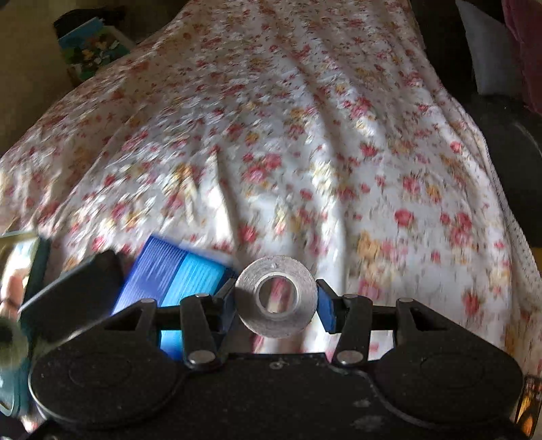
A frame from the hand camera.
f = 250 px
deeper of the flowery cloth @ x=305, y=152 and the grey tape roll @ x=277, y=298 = the flowery cloth
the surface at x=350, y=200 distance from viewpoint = 26.8 cm
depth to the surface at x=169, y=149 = 34.5 cm
